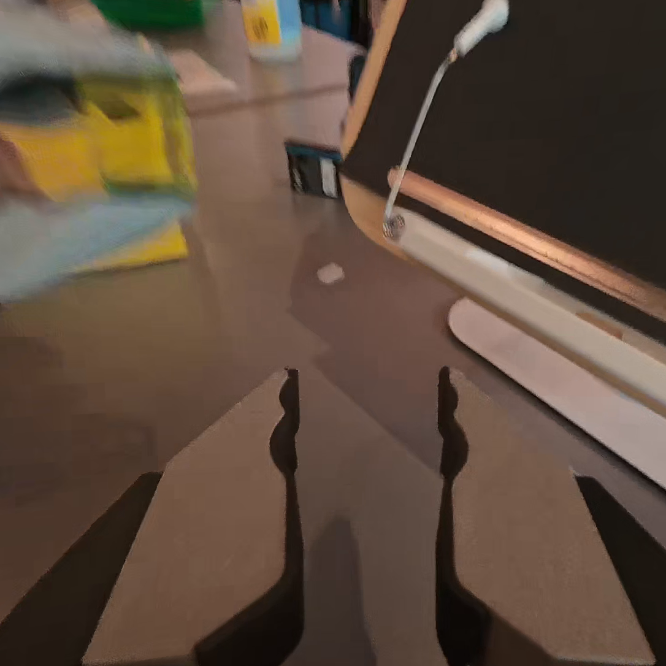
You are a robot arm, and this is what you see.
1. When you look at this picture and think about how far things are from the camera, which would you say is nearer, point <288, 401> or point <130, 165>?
point <288, 401>
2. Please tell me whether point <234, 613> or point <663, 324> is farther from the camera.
point <663, 324>
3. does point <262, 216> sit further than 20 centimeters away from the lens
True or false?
true
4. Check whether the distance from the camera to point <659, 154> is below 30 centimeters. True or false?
true
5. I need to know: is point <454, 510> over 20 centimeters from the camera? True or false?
false
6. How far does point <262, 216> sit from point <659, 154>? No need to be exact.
roughly 33 centimeters
